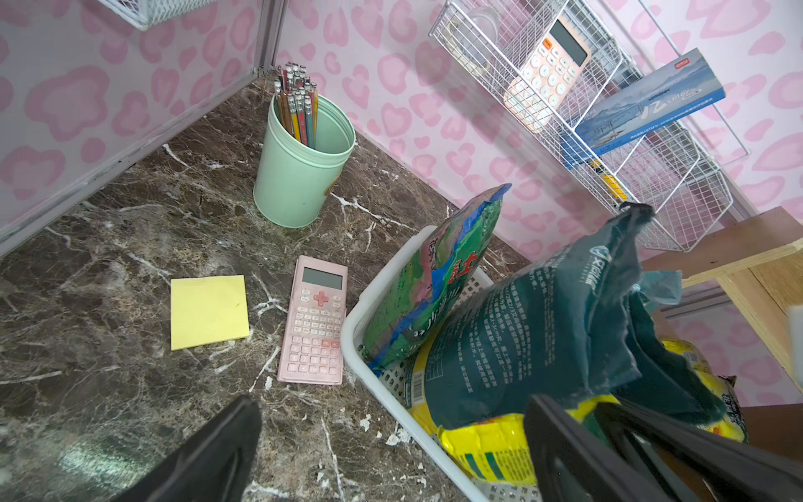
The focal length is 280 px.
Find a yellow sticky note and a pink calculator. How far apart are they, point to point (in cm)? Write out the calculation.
Yellow sticky note: at (207, 300), depth ≈ 33.5 cm
Pink calculator: at (310, 363), depth ≈ 35.5 cm
Gap in the image plane ≈ 14.1 cm
Depth gap = 35.5 − 33.5 = 2.0 cm
Straight-line distance = √(gap in the image plane² + depth gap²) = √(14.1² + 2.0²) = 14.2 cm
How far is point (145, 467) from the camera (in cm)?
25.7
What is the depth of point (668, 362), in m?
0.197
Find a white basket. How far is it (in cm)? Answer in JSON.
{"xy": [364, 307], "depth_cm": 32.8}
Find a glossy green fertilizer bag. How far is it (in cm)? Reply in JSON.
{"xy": [422, 295], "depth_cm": 28.2}
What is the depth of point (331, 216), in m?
0.493
